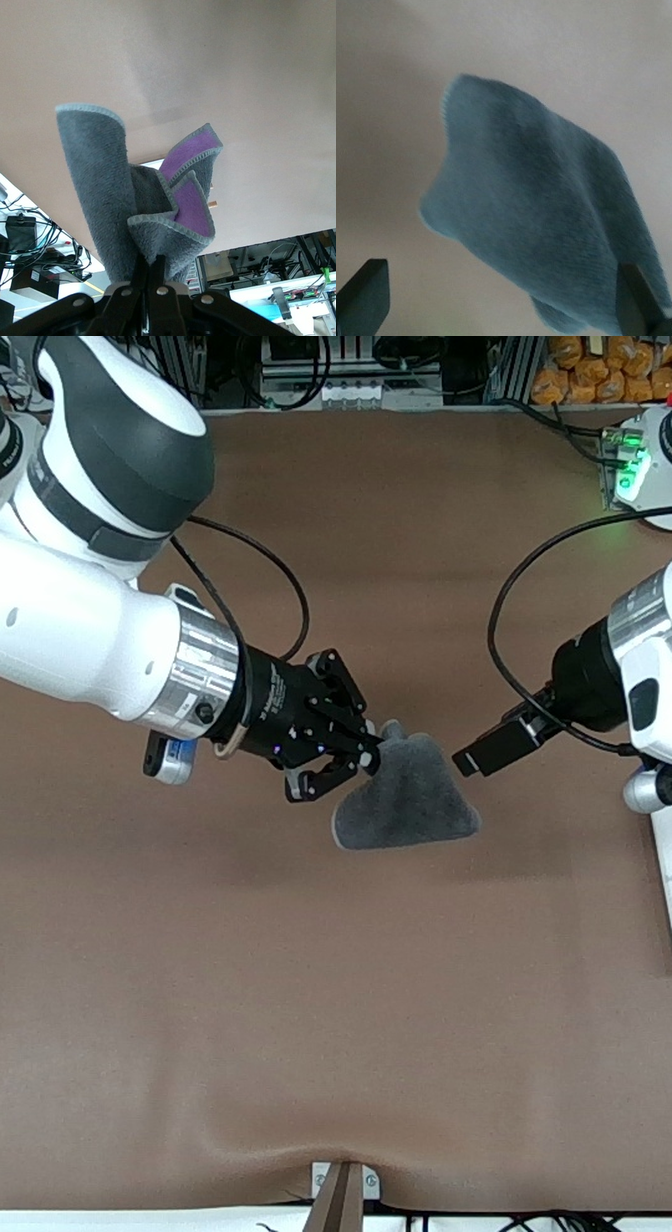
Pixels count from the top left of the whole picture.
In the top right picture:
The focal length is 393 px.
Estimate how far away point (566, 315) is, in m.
0.194
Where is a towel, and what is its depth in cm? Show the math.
Position in the image: (534, 193)
Endpoints: (498, 271), (604, 143)
Size in pixels = √((604 − 498)² + (271 − 143)²) = 166 px
Real size ≈ 8.4 cm
Distance from the camera = focal length × real size ÷ size in pixels = 393 × 8.4 ÷ 166 = 19.9 cm
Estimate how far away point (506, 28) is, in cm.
51.9
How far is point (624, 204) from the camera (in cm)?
19.0
